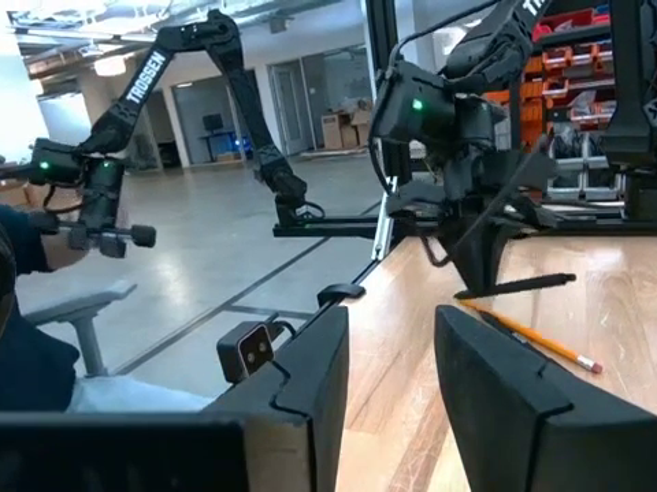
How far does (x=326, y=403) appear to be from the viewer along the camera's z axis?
6.8 cm

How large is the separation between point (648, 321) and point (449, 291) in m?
0.205

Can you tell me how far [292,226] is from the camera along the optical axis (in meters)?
0.876

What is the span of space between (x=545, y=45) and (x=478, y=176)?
81.38 inches

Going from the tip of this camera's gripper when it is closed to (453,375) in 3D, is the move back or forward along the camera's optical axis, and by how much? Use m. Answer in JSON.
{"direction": "back", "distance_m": 0.020}

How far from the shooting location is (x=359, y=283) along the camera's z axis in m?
0.607

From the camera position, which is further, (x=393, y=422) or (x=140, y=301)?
(x=140, y=301)

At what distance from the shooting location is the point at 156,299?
282.2 cm

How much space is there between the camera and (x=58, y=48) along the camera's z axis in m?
4.752

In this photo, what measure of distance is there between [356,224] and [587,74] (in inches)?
70.39

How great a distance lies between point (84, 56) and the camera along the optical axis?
15.890 feet

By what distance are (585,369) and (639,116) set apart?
0.374 meters

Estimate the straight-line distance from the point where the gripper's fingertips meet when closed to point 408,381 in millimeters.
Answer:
298

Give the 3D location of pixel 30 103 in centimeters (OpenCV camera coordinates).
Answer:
(-313.2, -150.7, 474.6)

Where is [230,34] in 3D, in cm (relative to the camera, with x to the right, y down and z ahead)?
(-16.7, -36.3, 76.3)

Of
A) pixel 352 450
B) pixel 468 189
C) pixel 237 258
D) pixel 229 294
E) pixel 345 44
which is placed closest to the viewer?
pixel 352 450

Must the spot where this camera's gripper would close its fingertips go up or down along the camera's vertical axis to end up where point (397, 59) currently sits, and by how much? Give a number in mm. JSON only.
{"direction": "up", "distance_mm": 206}

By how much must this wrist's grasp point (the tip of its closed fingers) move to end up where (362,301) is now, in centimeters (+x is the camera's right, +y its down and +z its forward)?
(2.8, 5.1, 44.6)

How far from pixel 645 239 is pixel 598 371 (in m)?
0.330

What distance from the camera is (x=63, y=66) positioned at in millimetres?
4802

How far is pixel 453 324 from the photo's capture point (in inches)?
3.57

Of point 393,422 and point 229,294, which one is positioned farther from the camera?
point 229,294

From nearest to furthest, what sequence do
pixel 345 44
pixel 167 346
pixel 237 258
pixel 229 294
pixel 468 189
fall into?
pixel 468 189
pixel 167 346
pixel 229 294
pixel 237 258
pixel 345 44

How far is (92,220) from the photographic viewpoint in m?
0.639

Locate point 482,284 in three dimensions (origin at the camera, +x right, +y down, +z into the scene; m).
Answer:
(0.147, 0.037, 0.413)

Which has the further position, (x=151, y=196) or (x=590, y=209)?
(x=151, y=196)

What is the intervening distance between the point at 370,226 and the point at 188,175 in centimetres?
508.3
